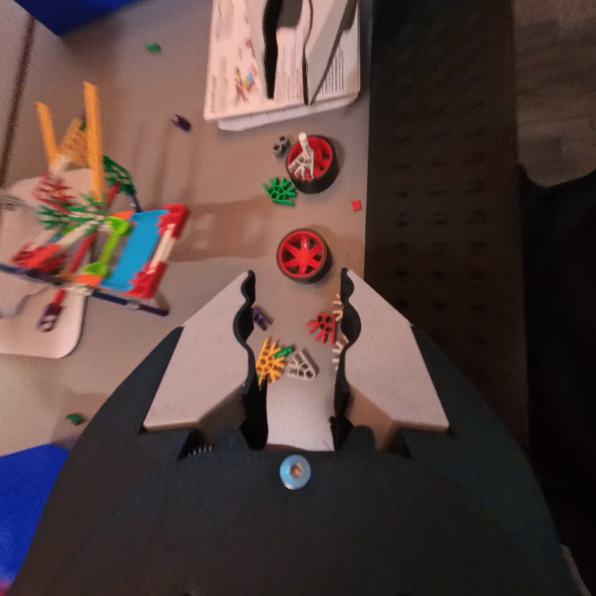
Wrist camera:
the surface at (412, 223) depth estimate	177 mm
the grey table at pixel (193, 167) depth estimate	265 mm
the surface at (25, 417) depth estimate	287 mm
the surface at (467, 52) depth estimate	183 mm
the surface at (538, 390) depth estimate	215 mm
